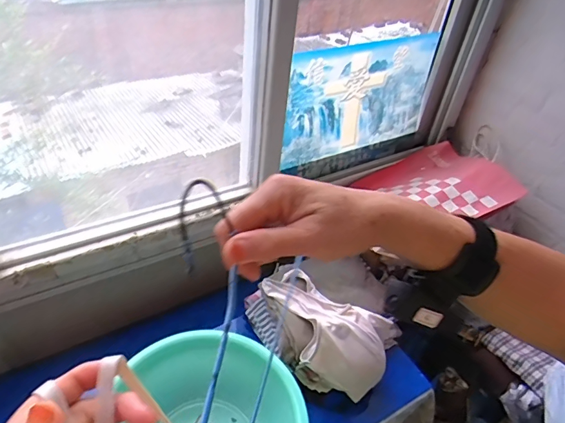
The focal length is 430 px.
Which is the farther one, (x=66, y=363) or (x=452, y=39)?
(x=452, y=39)

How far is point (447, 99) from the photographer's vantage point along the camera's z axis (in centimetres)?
119.6

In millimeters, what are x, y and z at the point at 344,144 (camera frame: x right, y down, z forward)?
(161, -176, 1123)

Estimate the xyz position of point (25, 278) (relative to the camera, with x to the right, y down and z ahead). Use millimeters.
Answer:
(-452, 117, 755)

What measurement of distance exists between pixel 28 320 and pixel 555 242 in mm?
1216

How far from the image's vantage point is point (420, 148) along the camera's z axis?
1277mm

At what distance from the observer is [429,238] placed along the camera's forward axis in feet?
1.079

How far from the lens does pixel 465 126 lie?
123.6 cm

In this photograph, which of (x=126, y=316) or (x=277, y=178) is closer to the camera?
(x=277, y=178)

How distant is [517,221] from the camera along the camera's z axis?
111.2cm

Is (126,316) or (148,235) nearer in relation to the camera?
(148,235)

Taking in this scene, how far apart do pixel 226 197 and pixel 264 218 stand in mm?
662

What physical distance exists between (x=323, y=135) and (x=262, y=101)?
0.286 meters

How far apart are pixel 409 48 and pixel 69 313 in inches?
39.65

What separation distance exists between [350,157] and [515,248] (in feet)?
2.725

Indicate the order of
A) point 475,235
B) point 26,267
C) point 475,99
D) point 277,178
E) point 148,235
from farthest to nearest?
point 475,99 → point 148,235 → point 26,267 → point 475,235 → point 277,178

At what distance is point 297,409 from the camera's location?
70.9 centimetres

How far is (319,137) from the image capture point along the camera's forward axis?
3.495 ft

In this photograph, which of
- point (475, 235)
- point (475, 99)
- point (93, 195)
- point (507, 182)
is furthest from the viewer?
point (93, 195)

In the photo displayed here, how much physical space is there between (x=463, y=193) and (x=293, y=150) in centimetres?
42.2

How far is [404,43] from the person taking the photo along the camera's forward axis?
3.523 feet

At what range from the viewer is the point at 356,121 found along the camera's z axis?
43.27 inches

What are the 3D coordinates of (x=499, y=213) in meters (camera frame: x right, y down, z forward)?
(0.525, 0.005, 1.038)
